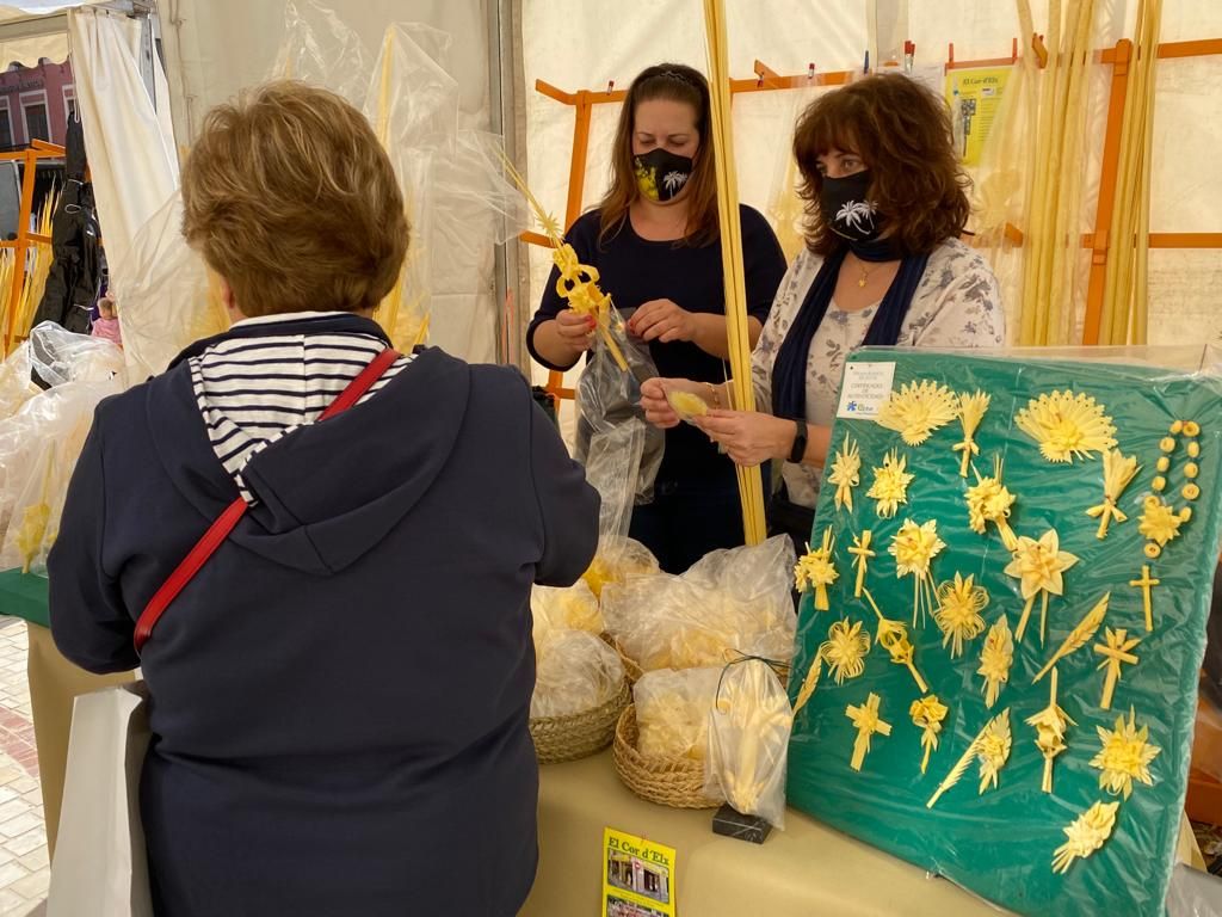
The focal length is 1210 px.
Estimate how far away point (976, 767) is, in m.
1.55
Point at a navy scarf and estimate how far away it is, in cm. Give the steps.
Pixel: (815, 315)
Edges: (772, 388), (926, 254)
Apparent span = sqrt((926 - 772)^2 + (388 - 254)^2) = 204 px
Actual span: about 36.7 cm
Distance from the camera = focal length * actual span / apparent span = 1210 * 36.7 / 204 = 217.7 cm
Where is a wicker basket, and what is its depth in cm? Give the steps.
Pixel: (658, 770)
Edges: (615, 736), (715, 807)
Apparent span = sqrt((715 - 615)^2 + (807 - 736)^2) = 123 px
Actual span: about 17.1 cm
Distance from the camera = focal length * actual span / apparent span = 1210 * 17.1 / 123 = 168.2 cm
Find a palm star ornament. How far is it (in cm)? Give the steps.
Pixel: (1050, 731)
Edges: (1047, 792), (1054, 668)
Apparent span = sqrt((1054 - 1047)^2 + (792 - 668)^2) = 124 px
Actual span: about 15.2 cm
Distance from the camera = focal length * actual span / apparent span = 1210 * 15.2 / 124 = 148.3 cm
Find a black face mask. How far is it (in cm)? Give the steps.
Pixel: (857, 217)
Edges: (827, 177), (886, 260)
Apparent span = sqrt((886 - 827)^2 + (260 - 177)^2) = 102 px
Actual span: about 17.4 cm
Distance from the camera = focal length * actual span / apparent span = 1210 * 17.4 / 102 = 206.4 cm
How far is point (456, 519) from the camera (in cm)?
141.2
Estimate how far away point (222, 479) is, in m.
1.36
